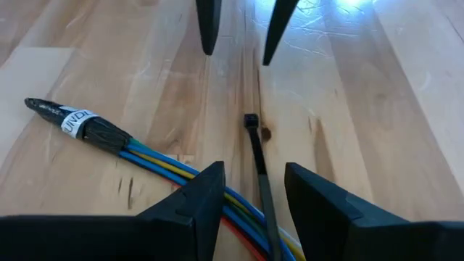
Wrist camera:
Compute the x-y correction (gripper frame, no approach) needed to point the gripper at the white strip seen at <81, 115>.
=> 8.9 centimeters left; 2.3 centimeters up
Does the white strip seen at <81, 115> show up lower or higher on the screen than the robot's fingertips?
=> higher
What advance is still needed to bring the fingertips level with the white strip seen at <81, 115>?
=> 1.9 centimeters
